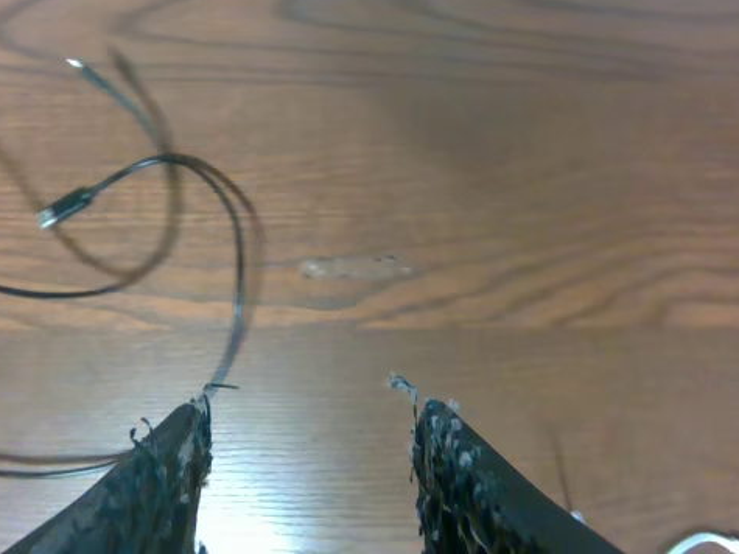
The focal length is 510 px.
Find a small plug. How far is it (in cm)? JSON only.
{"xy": [73, 203], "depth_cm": 39.3}
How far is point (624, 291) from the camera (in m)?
0.374
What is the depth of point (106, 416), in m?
0.375
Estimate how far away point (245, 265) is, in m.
0.385
